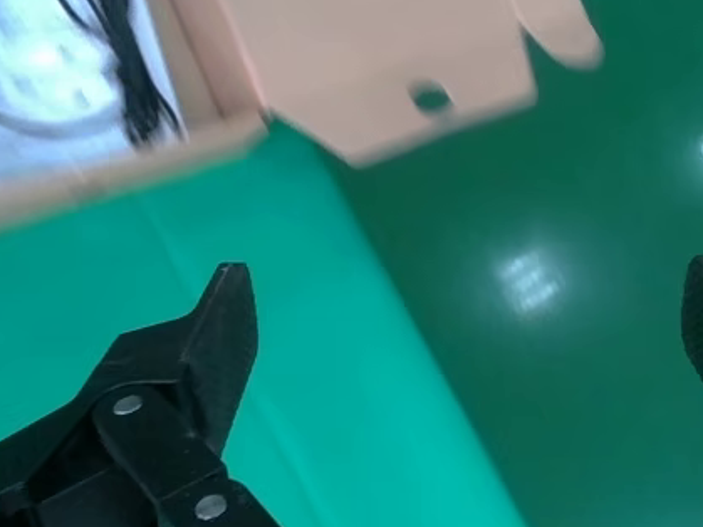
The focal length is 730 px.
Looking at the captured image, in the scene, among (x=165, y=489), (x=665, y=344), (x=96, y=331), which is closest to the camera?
(x=165, y=489)

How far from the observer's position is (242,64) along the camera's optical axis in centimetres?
38.2

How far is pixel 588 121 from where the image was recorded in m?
0.540

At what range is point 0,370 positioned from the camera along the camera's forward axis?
0.367 m

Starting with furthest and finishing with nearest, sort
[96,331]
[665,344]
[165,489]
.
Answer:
[665,344]
[96,331]
[165,489]

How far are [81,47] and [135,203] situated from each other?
0.283 ft

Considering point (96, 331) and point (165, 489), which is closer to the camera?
point (165, 489)

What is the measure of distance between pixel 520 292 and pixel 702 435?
182 mm

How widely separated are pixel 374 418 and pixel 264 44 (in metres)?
0.216

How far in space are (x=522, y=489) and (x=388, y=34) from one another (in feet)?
0.938

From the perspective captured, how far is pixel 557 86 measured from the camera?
53.5cm

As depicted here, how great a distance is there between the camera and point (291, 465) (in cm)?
40.2

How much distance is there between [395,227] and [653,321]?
21.4 cm

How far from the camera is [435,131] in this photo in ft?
1.333

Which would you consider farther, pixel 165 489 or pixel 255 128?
pixel 255 128

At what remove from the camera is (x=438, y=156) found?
48.1cm

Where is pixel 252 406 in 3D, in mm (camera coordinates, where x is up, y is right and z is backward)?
(-77, -52, -401)

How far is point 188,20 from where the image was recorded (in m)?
0.414

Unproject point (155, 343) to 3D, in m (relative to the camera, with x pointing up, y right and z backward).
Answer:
(-0.013, -0.032, -0.123)

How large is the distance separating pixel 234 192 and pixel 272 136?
0.043 meters

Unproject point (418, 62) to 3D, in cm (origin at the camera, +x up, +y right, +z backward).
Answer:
(11.3, 3.8, -40.9)

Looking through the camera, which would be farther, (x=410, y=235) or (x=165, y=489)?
(x=410, y=235)

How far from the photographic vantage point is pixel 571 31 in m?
0.453
